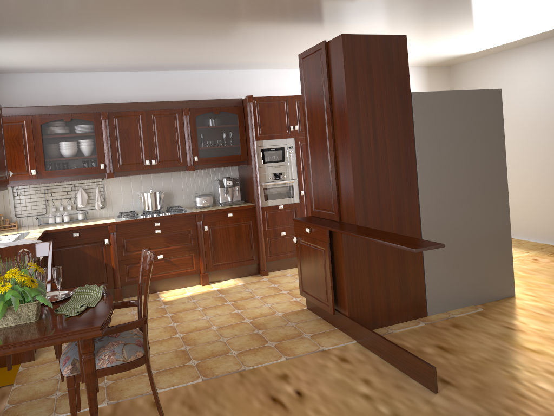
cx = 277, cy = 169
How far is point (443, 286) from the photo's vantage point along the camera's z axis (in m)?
3.80

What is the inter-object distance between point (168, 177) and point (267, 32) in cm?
227

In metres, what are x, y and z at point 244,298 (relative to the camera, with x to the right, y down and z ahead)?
(-0.32, 1.24, 4.61)

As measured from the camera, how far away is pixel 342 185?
3.65 metres

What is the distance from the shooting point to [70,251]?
187 inches

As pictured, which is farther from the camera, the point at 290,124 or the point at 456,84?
the point at 456,84

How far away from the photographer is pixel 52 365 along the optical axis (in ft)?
11.1

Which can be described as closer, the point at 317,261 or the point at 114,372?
the point at 114,372

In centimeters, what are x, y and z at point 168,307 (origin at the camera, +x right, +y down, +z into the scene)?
(-103, 130, 453)

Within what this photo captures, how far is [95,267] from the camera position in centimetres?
483

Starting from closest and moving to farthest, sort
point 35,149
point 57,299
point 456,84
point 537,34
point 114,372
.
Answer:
point 114,372
point 57,299
point 35,149
point 537,34
point 456,84

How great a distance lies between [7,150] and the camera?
15.3 feet

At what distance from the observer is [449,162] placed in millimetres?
3811

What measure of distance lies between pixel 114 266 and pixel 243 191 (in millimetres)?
1725

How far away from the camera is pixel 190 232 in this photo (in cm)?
518

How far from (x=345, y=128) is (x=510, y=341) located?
182cm

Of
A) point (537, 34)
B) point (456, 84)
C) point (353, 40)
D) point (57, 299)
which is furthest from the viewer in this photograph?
point (456, 84)

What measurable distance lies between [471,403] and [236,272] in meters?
3.25

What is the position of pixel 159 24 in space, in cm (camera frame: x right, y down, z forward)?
(-91, -113, 371)

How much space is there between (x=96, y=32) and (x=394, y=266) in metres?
2.96

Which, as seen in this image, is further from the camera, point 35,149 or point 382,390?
point 35,149

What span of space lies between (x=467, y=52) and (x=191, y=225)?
407cm

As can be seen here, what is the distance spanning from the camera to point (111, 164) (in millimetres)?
4984
